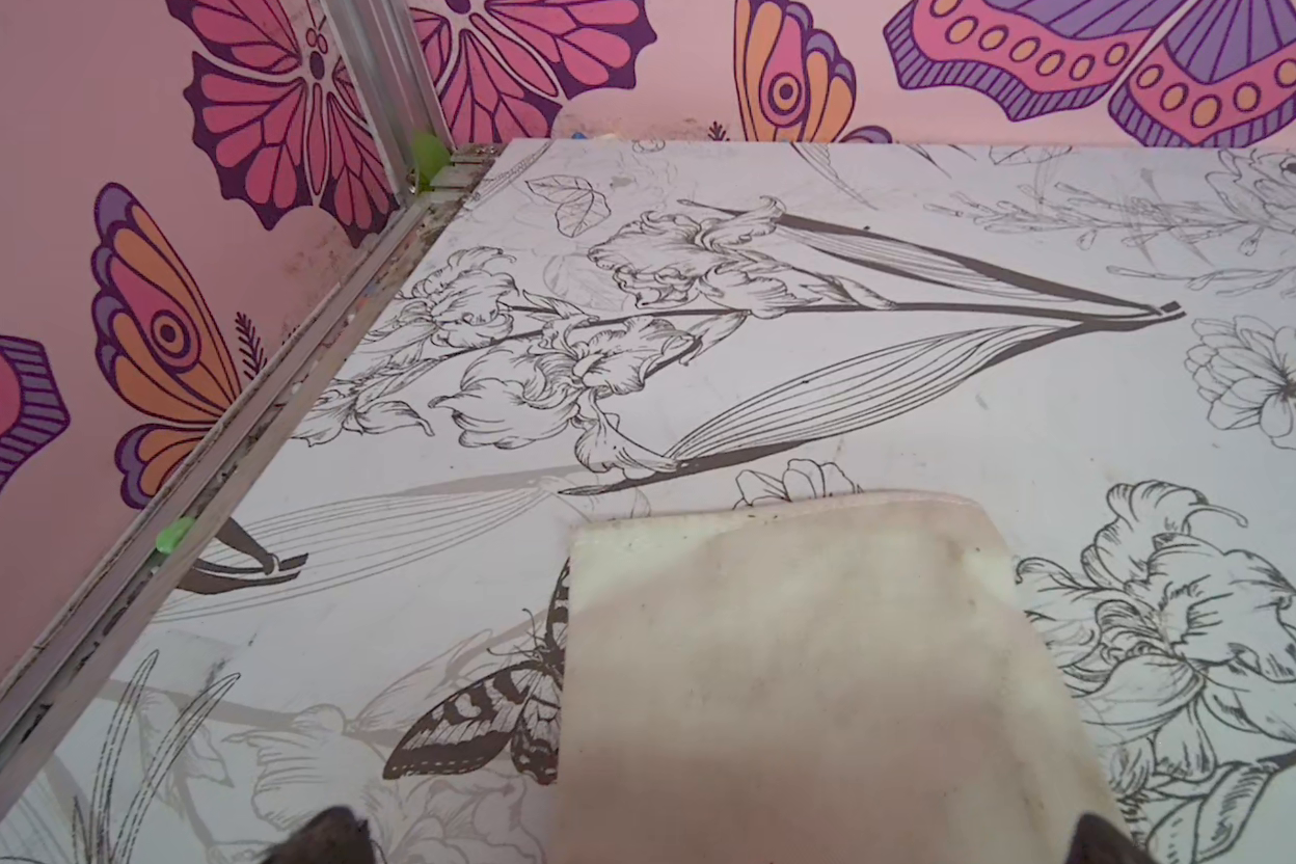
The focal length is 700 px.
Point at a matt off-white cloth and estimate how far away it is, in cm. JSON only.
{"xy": [787, 763], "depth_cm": 16.6}
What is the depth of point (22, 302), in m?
0.255
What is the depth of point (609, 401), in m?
0.264
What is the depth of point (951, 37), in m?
0.372
